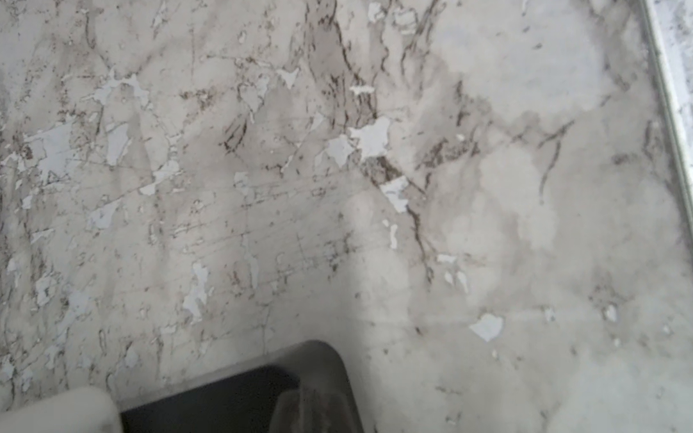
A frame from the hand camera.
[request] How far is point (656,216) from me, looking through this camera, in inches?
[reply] It's 4.5 inches away.
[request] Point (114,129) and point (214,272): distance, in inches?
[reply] It's about 2.9 inches.
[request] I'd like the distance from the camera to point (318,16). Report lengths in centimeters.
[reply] Close to 14.5 centimeters.
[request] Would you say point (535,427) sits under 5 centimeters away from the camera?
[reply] no
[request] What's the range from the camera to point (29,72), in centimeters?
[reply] It's 18.7 centimeters away.
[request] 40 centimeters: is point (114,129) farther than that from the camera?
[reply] no
